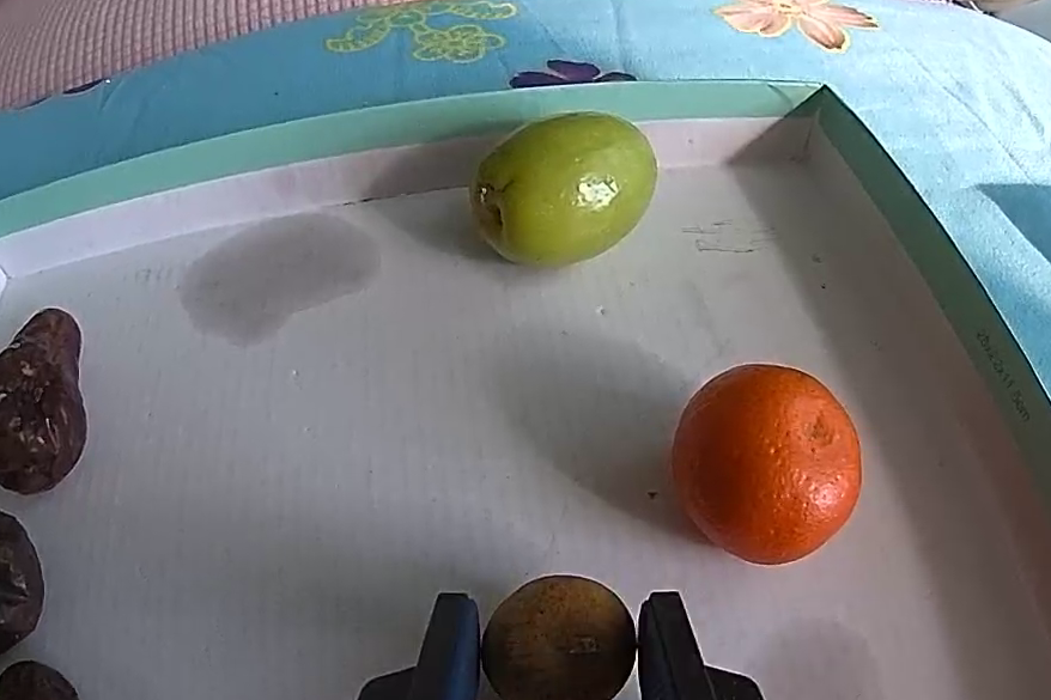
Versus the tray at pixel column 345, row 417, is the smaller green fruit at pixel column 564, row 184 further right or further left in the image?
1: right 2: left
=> 1
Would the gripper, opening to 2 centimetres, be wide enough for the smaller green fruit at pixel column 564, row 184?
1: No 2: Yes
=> 1
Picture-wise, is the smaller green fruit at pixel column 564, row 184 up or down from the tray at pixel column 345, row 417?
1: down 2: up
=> 2
